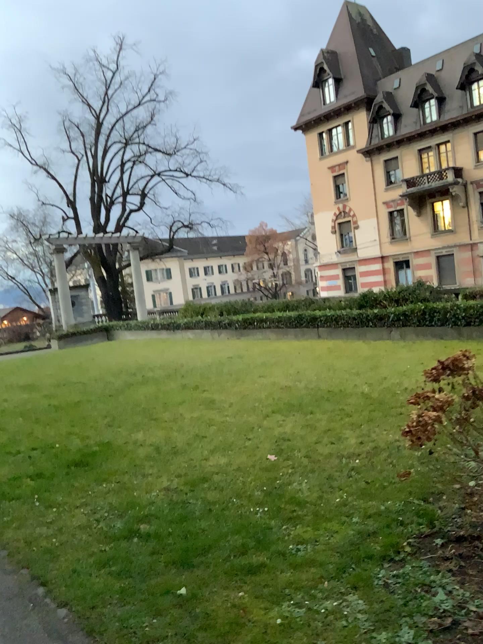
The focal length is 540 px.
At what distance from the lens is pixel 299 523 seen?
3.33 m

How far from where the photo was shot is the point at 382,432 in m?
4.81

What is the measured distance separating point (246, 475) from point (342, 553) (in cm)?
150

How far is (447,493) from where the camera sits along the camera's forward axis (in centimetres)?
291

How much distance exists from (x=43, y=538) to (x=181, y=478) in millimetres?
1182

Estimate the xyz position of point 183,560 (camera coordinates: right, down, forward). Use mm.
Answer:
(-324, 1407, 3066)

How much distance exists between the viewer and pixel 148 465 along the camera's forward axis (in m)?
4.84

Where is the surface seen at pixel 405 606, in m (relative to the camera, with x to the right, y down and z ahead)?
(0.73, 1.30, 2.39)

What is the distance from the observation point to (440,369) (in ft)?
10.1

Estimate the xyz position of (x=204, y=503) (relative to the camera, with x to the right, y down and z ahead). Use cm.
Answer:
(-26, 135, 385)

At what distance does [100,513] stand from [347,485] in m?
1.79

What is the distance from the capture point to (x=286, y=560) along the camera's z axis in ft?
9.50

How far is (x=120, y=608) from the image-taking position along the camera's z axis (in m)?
2.64

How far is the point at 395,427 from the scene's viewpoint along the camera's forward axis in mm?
4934

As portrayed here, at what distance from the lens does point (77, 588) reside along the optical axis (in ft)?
9.53
